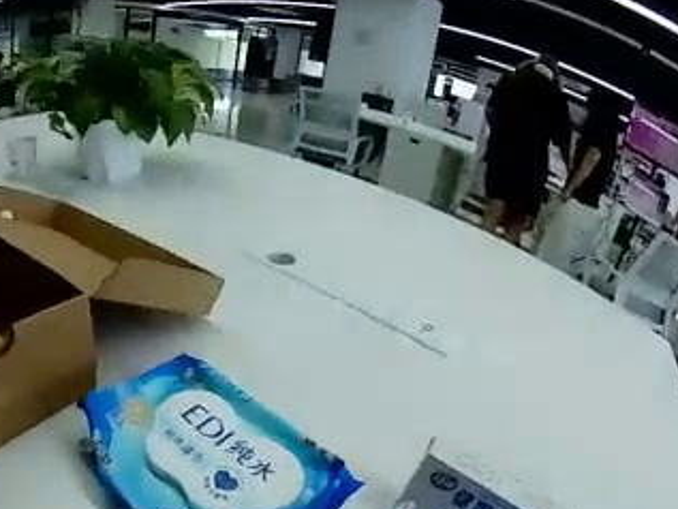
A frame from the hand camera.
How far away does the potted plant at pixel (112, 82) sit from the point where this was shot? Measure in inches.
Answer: 27.1 inches
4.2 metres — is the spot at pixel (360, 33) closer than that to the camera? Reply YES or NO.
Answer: NO
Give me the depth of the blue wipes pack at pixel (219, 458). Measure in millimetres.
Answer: 247 millimetres
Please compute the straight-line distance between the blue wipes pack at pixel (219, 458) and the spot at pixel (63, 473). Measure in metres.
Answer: 0.111 metres
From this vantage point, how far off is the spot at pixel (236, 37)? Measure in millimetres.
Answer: 5741 millimetres
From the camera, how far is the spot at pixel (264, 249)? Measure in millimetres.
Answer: 628 millimetres
